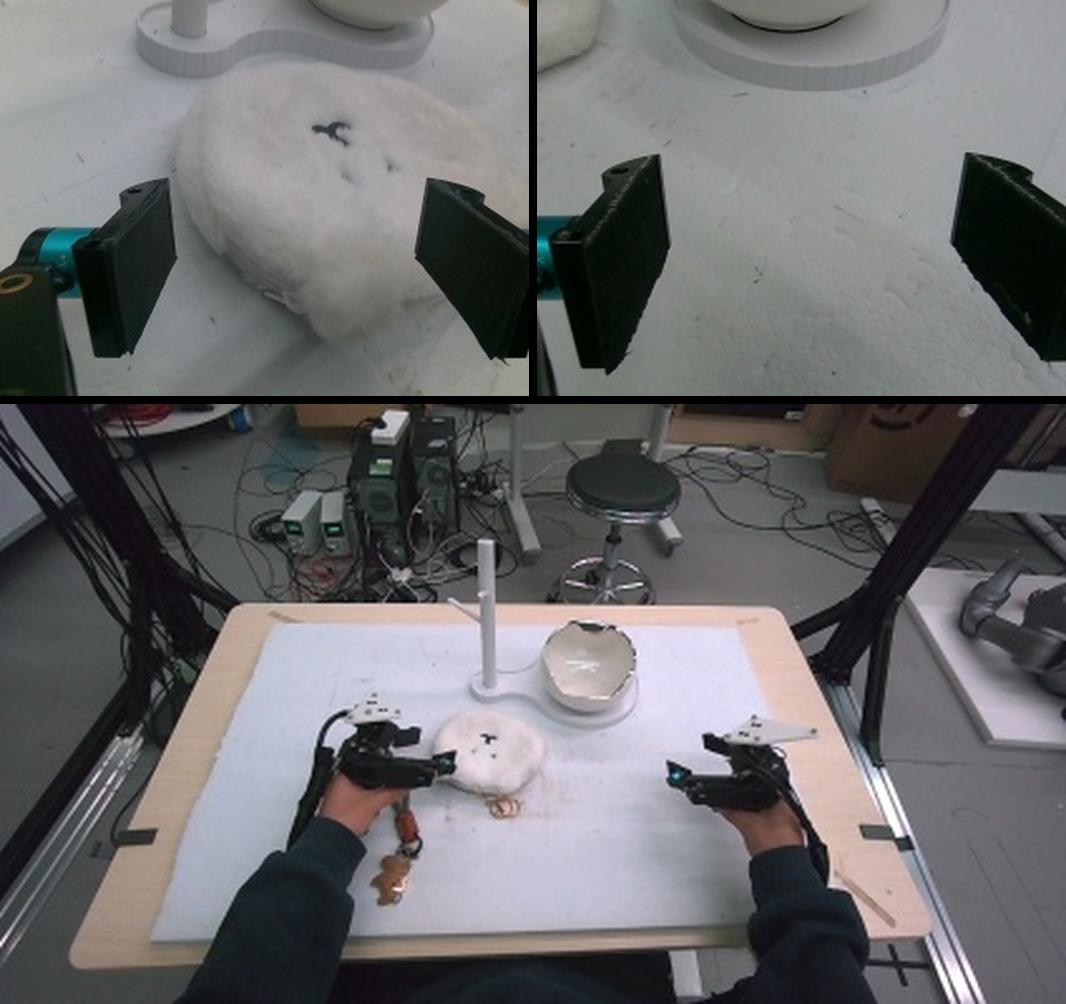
<question>What's the depth to the spot at 1047,156? Reply in plain English.</question>
<answer>Its depth is about 0.201 m.</answer>
<question>Which is further into the scene, the spot at 595,260 or the spot at 706,24? Reply in plain English.</question>
<answer>The spot at 706,24 lies farther out.</answer>
<question>how far apart the spot at 775,357 and the spot at 1047,156
Reply in plain English.</question>
<answer>That's roughly 0.151 m.</answer>
<question>please estimate depth for the spot at 1001,355
Reply in plain English.</question>
<answer>It's 0.145 m away.</answer>
